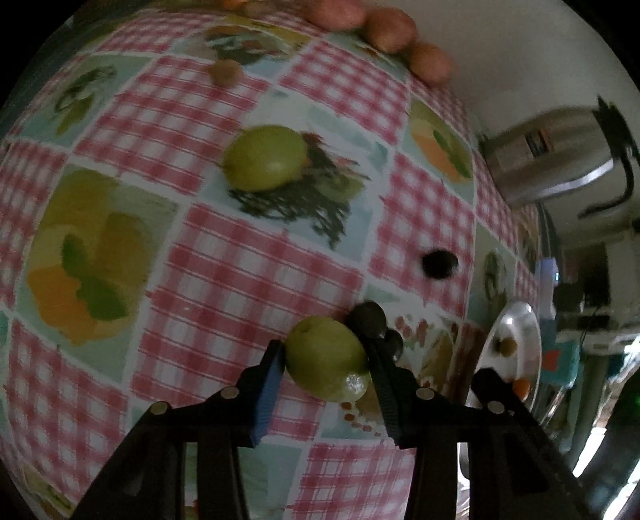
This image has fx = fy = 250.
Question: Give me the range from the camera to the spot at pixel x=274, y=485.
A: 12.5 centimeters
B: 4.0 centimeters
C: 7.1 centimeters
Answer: A

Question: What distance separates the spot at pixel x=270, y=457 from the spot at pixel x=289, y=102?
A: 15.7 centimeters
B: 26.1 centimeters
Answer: B

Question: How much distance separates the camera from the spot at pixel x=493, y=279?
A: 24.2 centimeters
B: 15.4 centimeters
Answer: A

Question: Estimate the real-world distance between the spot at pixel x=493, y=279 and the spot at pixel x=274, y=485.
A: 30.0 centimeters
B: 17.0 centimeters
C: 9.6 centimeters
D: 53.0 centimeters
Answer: A

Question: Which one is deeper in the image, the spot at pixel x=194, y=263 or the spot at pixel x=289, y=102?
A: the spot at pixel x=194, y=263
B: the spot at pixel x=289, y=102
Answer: B

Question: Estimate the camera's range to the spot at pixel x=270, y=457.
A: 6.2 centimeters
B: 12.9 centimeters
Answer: B

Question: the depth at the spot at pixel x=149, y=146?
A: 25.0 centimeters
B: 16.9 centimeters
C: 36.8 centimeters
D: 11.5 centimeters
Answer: D

